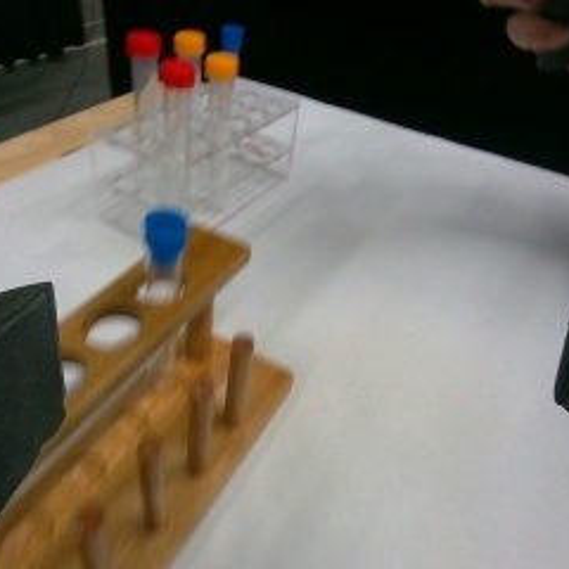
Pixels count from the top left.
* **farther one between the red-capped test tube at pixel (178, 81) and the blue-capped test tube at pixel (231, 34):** the blue-capped test tube
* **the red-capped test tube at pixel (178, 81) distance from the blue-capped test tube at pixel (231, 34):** 13.3 cm
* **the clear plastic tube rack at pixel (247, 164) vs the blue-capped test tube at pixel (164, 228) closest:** the blue-capped test tube
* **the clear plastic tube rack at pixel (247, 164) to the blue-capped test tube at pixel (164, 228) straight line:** 29.8 cm
